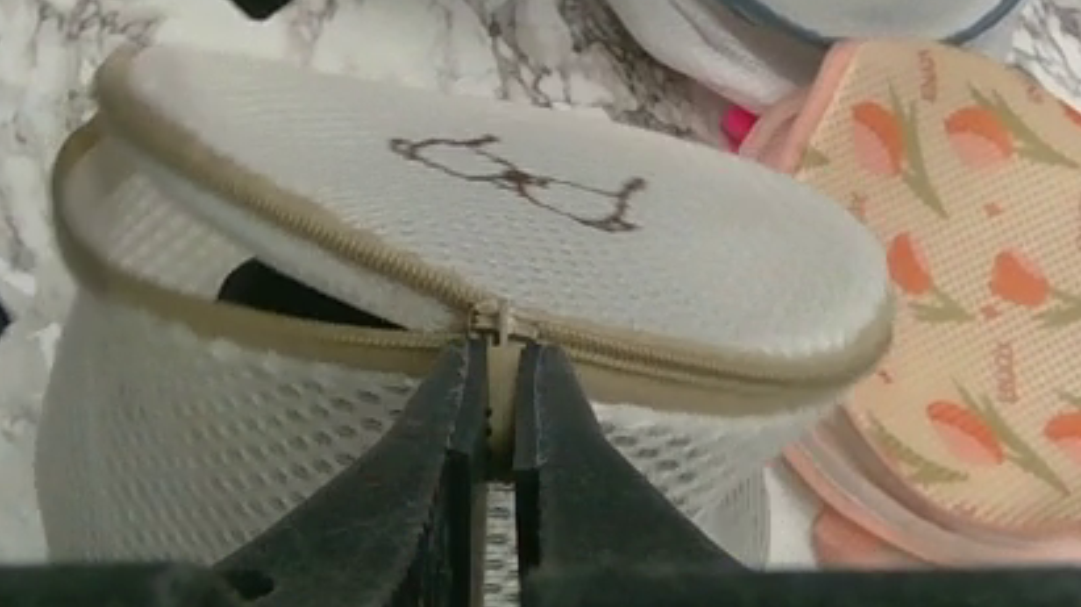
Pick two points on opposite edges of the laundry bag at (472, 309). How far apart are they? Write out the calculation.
Actual span ≈ 13.6 cm
Edge pixels: (77, 302), (890, 317)
Span in pixels = √((890 − 77)² + (317 − 302)²) = 813 px
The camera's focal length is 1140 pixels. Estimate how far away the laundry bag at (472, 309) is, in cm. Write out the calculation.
Depth = focal length × actual span ÷ span in pixels = 1140 × 13.6 ÷ 813 = 19.1 cm
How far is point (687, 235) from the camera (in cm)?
20.6
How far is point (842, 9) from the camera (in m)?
0.435
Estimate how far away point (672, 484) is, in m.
0.169
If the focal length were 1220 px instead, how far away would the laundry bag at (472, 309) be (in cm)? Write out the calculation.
Depth = focal length × actual span ÷ span in pixels = 1220 × 13.6 ÷ 813 = 20.4 cm
